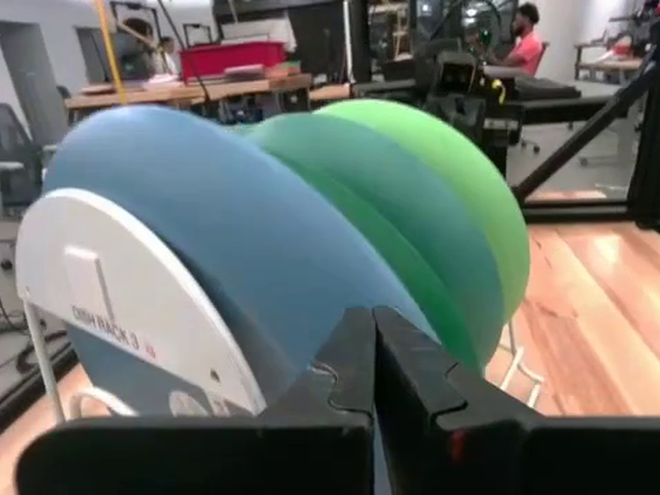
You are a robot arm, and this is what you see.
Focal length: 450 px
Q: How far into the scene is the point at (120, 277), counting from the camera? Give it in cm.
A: 14.7 cm
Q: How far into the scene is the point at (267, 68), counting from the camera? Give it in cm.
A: 212.0 cm
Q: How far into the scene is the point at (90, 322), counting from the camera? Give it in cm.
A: 17.5 cm
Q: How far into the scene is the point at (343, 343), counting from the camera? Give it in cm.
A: 8.1 cm
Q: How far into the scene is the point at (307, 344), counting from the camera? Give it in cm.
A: 11.6 cm
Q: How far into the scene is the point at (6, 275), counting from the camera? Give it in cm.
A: 247.2 cm
